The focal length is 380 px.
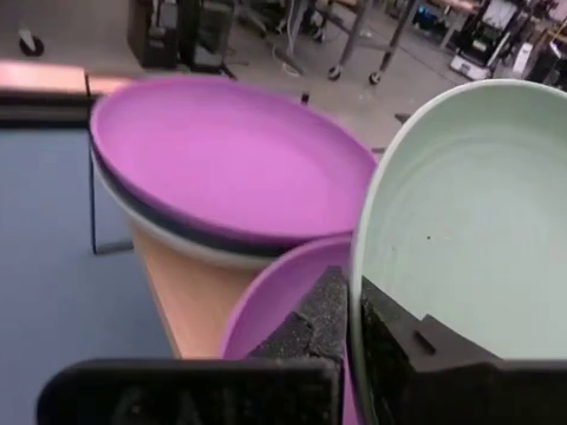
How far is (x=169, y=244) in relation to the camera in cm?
20.3

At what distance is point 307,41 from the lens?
156.92 inches

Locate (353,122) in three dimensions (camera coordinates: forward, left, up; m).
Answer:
(2.930, -0.547, 0.698)

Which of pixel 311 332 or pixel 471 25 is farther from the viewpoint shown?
pixel 471 25

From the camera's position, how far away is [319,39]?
4079mm

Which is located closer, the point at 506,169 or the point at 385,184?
the point at 385,184

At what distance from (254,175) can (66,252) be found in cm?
22.1

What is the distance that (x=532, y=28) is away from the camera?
4174 mm

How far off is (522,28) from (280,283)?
210.16 inches

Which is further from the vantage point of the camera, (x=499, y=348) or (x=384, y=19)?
(x=384, y=19)

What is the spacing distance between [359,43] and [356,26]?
0.638 feet

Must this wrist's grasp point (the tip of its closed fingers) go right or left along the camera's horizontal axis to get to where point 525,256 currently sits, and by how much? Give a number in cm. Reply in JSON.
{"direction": "right", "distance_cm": 8.1}

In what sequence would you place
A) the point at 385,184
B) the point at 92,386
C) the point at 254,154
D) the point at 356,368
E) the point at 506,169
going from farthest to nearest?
1. the point at 254,154
2. the point at 506,169
3. the point at 385,184
4. the point at 356,368
5. the point at 92,386

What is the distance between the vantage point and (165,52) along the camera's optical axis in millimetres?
2683

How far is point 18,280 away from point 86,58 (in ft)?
8.574

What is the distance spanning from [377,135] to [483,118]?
9.452ft

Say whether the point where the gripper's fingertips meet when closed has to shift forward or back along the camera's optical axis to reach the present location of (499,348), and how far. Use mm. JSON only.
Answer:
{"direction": "forward", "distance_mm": 30}

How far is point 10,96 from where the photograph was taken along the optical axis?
49.7 cm

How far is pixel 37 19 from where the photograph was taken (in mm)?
2681

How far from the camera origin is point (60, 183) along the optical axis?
17.07 inches

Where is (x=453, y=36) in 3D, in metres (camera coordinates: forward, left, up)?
(4.677, -2.140, 2.226)

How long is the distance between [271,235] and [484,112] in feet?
0.348

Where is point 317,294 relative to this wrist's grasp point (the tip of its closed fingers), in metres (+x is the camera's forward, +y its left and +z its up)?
(-0.023, 0.009, 0.001)

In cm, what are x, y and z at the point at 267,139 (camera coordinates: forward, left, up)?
(30.0, 1.2, 5.7)

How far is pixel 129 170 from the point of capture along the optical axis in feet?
0.719

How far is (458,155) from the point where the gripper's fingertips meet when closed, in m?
0.071

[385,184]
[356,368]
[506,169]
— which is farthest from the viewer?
[506,169]
